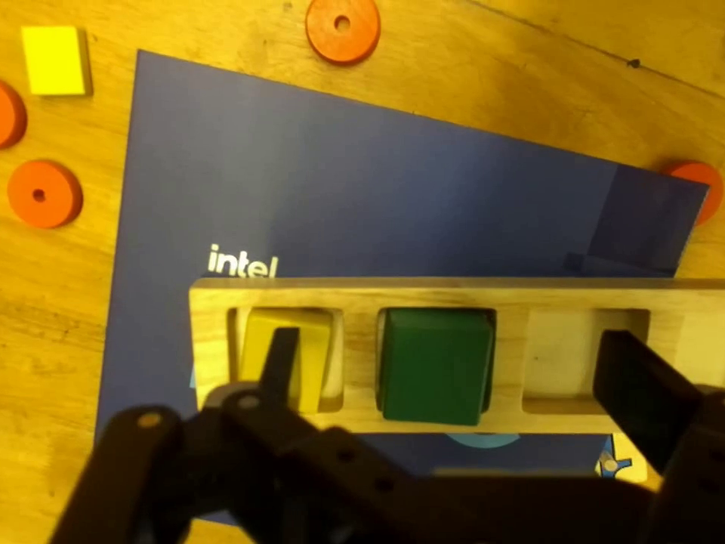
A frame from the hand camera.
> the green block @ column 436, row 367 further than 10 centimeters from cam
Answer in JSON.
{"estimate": true}
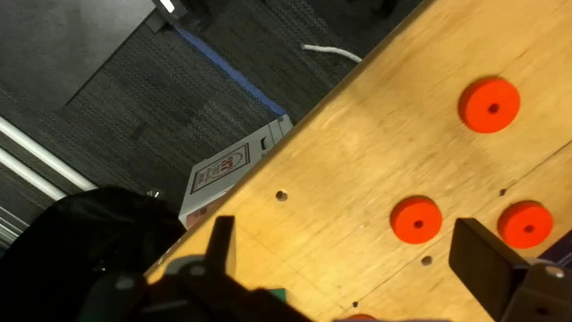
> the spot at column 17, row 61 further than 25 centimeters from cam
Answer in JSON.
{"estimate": true}
